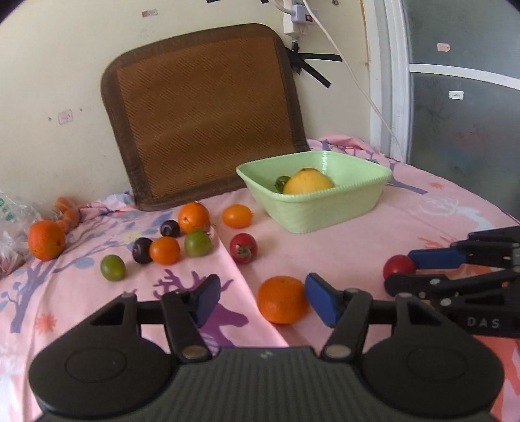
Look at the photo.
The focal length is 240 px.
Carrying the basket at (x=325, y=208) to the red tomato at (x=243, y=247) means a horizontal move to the left in the frame.
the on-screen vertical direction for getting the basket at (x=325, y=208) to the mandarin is down
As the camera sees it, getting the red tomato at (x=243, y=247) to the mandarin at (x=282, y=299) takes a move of 3.1 cm right, 2.8 cm down and 6.7 cm back.
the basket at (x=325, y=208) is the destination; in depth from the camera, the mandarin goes farther
